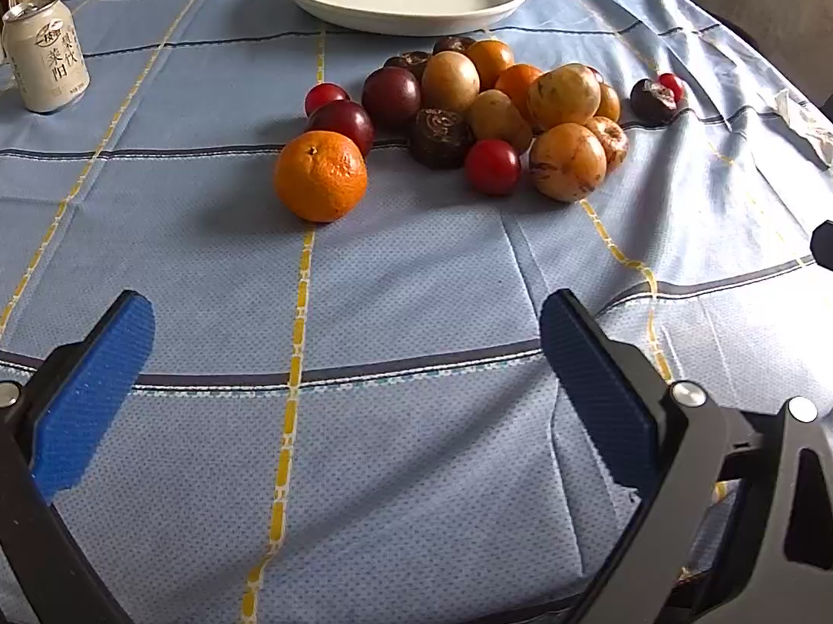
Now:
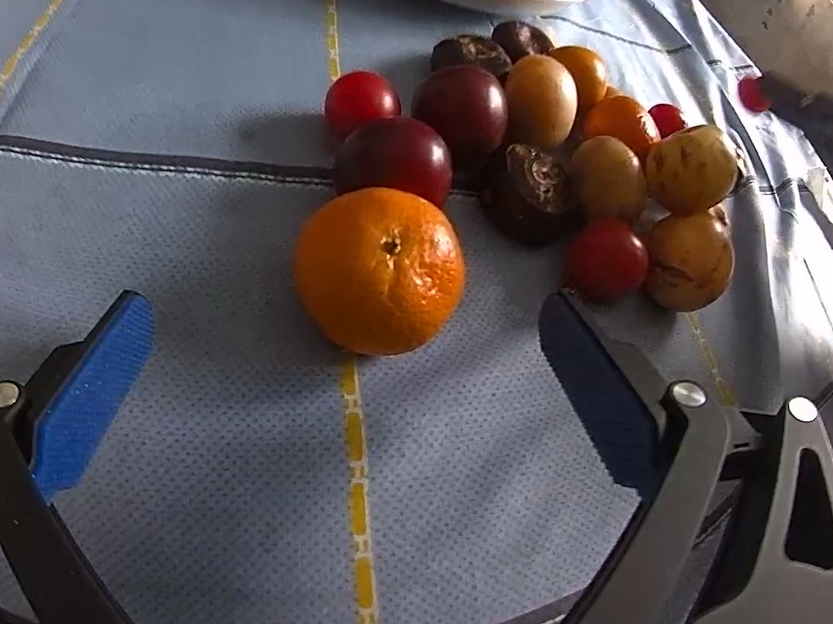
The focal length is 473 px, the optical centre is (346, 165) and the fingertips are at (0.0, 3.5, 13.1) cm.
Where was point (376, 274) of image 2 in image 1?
[303, 164]
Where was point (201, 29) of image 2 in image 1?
[236, 81]
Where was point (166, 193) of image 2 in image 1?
[216, 165]
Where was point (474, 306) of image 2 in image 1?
[394, 202]
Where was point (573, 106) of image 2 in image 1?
[473, 79]
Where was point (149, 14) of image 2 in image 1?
[202, 77]
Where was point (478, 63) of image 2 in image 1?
[406, 66]
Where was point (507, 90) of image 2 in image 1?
[421, 78]
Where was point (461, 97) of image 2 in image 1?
[385, 86]
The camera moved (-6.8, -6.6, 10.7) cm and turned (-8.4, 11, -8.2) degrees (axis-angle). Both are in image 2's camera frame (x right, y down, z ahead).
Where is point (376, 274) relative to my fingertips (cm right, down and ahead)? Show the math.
Match in image 1: (303, 164)
Lens distortion: small
With the camera's turn undone = (303, 164) rotated by (8.4, -11, 8.2) degrees = (213, 80)
Shift in y = 80 - 274 = -194 px
Pixels from centre = 80 - 165 = -85 px
Depth = (focal length · move down - pixels from centre · move ahead) / shift = (473 · (-6.6) - (-85) · 10.7) / (-194) = (-3121.8 - (-909.5)) / (-194) = -2212.3 / (-194) = 11.4 cm
Right of the camera = (x - centre x) · depth / focal length = (376 - 346) · 11.4 / 473 = 0.7 cm
Down from the camera = (y - centre y) · depth / focal length = (274 - 165) · 11.4 / 473 = 2.6 cm
From the fingertips = (right, down, depth) - fingertips = (0.7, 2.6, 11.4) - (0.0, 3.5, 13.1) = (0.7, -0.9, -1.7) cm
If I closed now, would that point be between the fingertips? maybe
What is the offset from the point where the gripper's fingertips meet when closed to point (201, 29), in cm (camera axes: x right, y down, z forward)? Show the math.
Match in image 1: (236, 81)
Lens distortion: too large to triangulate
Estimated depth ≈ 22.3 cm
Right of the camera ≈ -7.3 cm
Down from the camera ≈ -6.8 cm
From the fingertips = (right, down, depth) - fingertips = (-7.3, -6.8, 22.3) - (0.0, 3.5, 13.1) = (-7.3, -10.3, 9.2) cm
If I closed now, would that point be between the fingertips? no
